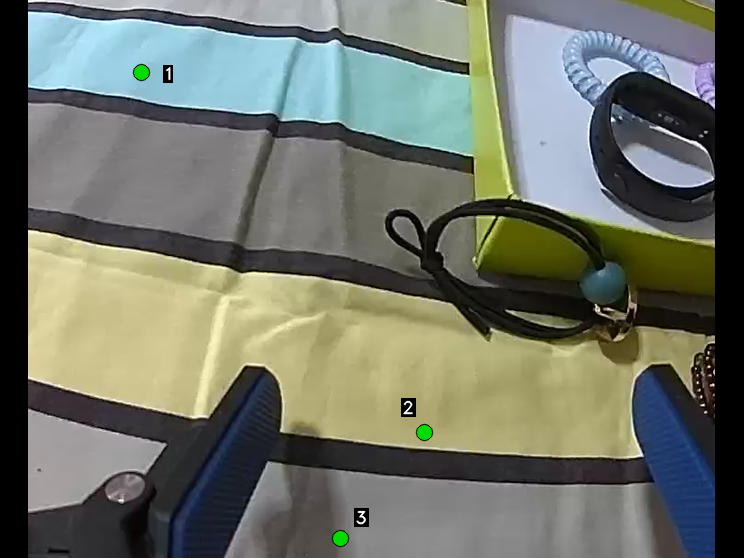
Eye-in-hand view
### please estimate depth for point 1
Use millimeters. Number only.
187

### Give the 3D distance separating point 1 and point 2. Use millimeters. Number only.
158

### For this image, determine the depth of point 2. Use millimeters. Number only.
141

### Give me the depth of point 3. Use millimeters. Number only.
125

